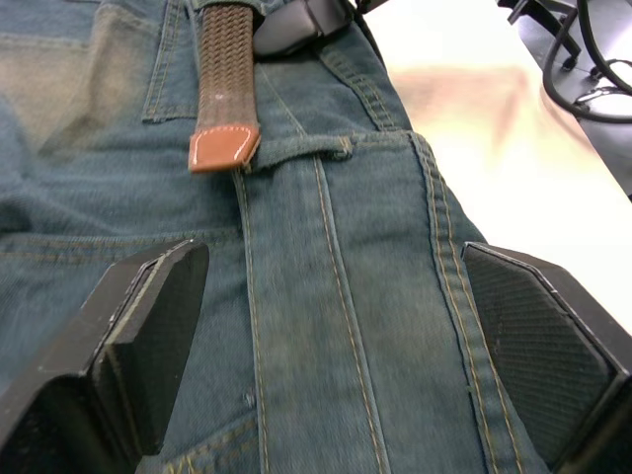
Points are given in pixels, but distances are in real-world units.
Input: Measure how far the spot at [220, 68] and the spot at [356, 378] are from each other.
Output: 17 centimetres
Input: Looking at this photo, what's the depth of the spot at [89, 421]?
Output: 6 centimetres
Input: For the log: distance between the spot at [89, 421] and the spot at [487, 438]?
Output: 14 centimetres
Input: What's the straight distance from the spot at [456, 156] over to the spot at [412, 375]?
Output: 14 centimetres
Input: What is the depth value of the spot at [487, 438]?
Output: 14 centimetres
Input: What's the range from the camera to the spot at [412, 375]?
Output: 16 centimetres
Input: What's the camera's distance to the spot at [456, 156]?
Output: 24 centimetres
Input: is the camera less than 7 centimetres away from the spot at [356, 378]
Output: no
